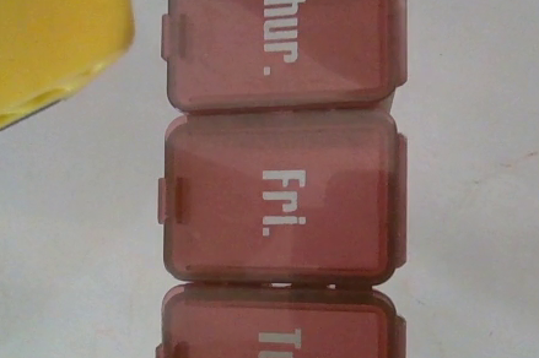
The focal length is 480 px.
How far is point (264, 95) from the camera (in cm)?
7.6
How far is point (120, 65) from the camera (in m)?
0.290
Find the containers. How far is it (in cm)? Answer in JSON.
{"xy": [280, 242], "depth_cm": 7.6}
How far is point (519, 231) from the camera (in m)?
0.178
